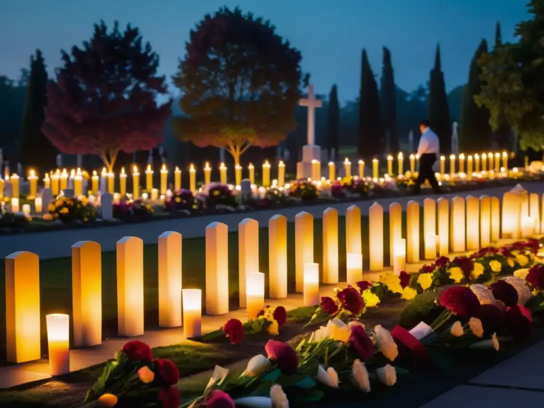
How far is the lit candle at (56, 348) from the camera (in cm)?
514.8
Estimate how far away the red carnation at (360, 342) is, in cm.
484.4
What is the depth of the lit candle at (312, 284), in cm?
720.7
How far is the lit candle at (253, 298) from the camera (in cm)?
661.3
